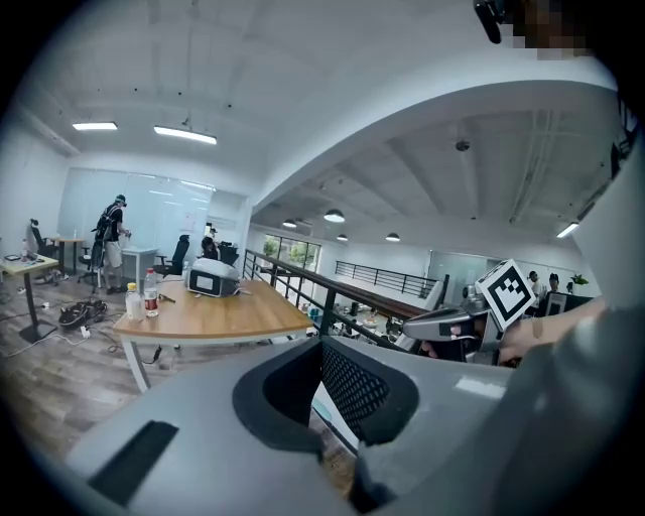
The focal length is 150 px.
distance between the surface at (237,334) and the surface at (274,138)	3.87m
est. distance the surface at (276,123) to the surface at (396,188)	3.69m
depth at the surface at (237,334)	0.62m
